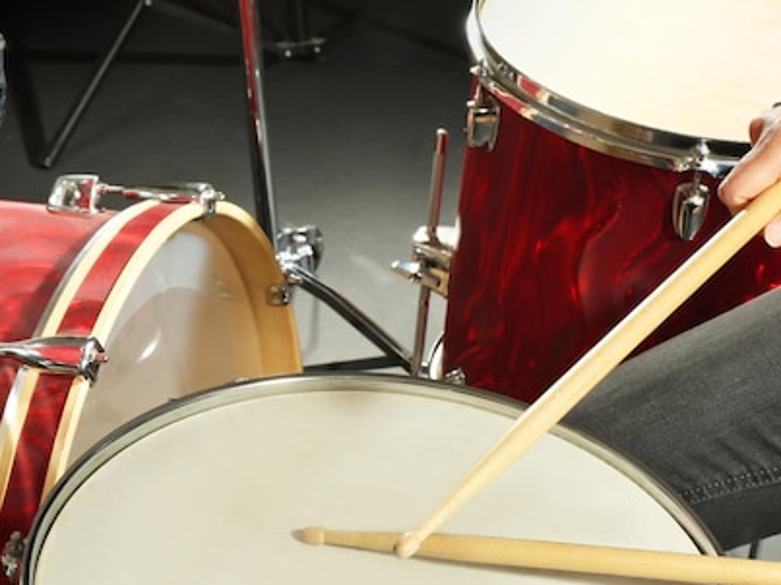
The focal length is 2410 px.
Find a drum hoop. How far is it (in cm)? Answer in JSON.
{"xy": [342, 384], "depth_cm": 135.1}
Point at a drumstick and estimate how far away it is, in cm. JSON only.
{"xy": [646, 562], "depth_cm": 121.3}
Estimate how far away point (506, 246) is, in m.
1.684
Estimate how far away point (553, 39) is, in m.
1.710
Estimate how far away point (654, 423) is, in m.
1.460
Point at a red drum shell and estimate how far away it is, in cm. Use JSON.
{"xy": [593, 254], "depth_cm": 162.2}
